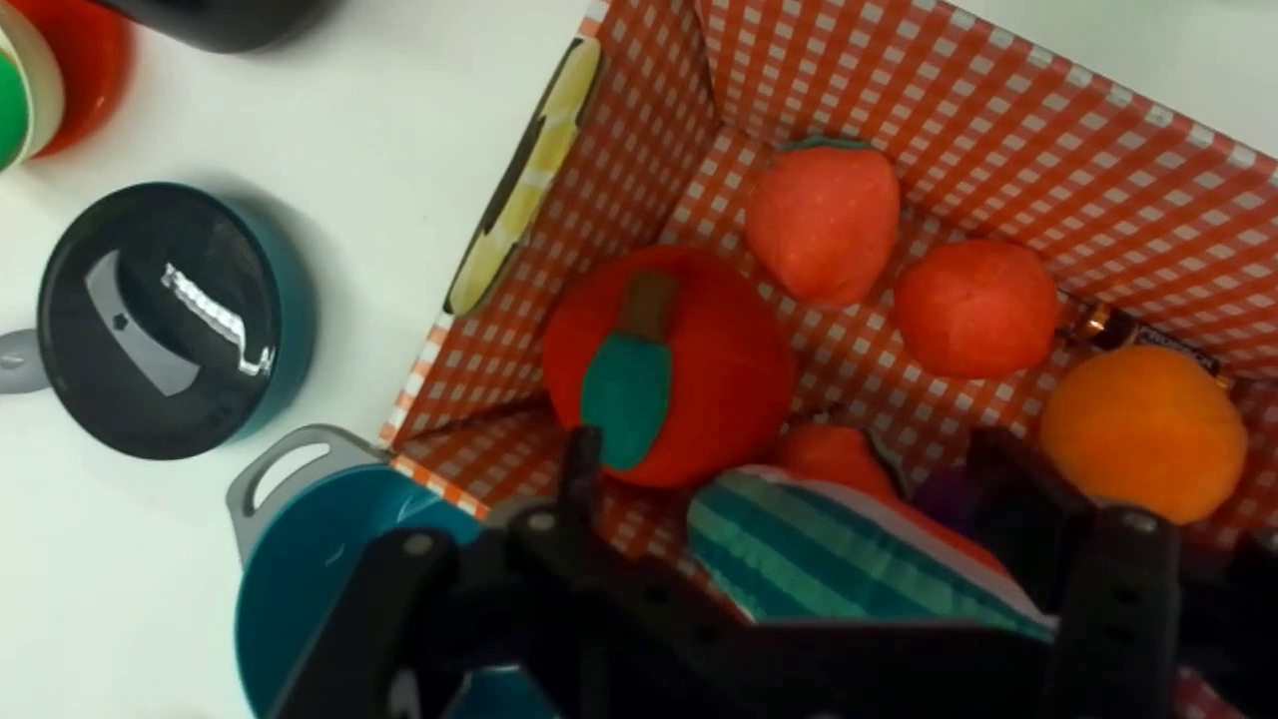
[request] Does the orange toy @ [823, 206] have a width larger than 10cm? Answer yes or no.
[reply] no
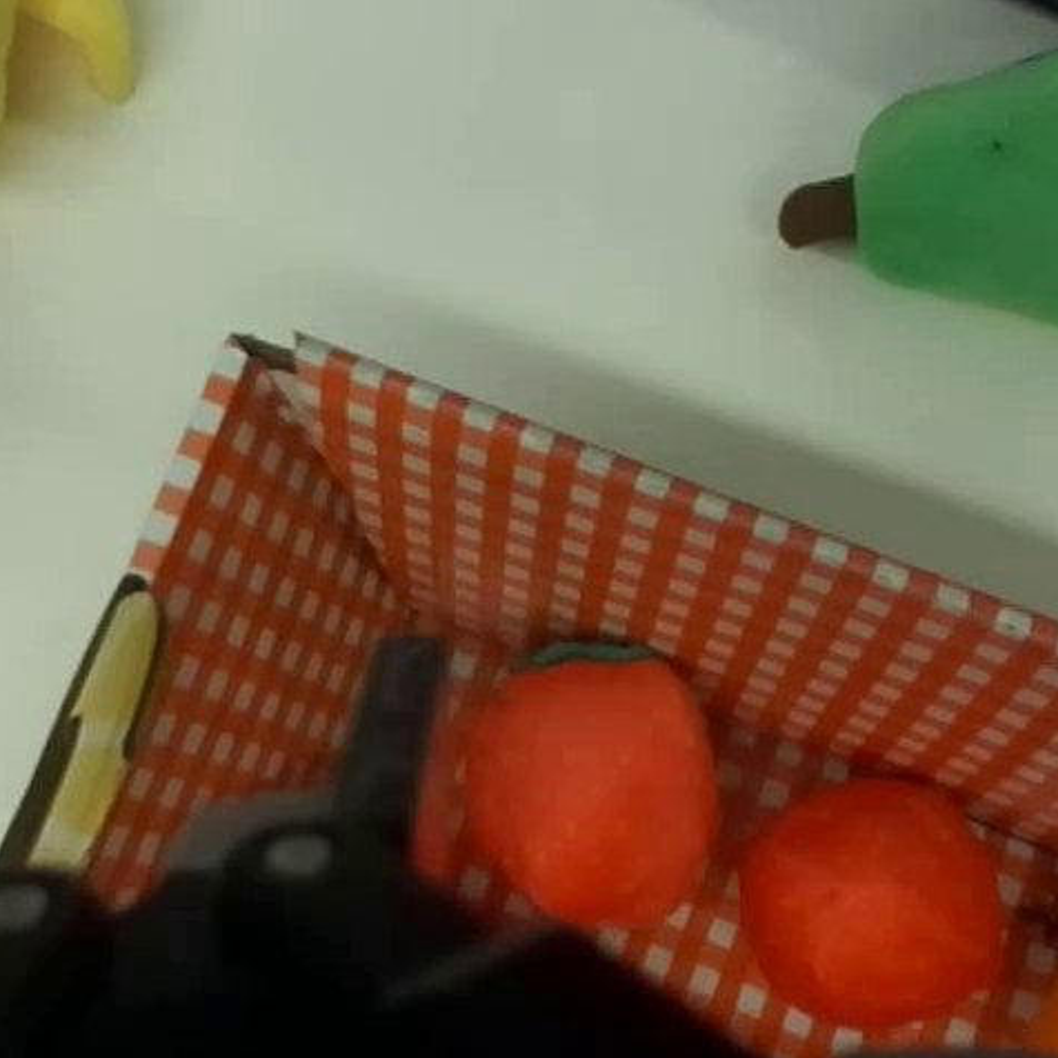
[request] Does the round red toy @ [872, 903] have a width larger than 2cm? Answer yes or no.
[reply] yes
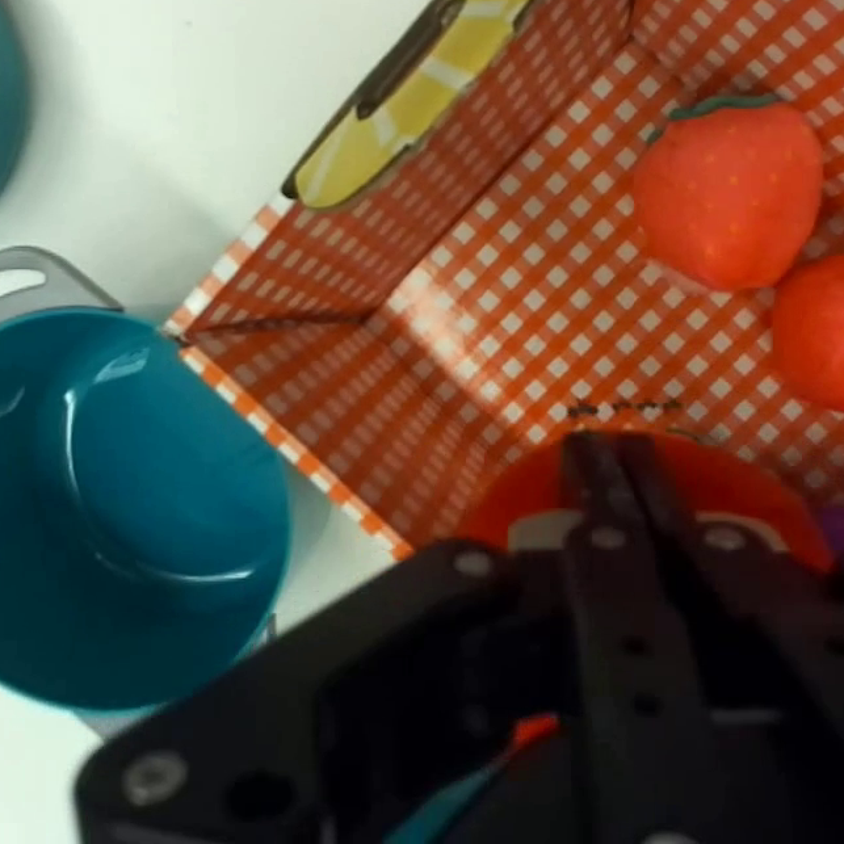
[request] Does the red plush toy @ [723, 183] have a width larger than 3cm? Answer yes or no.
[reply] yes
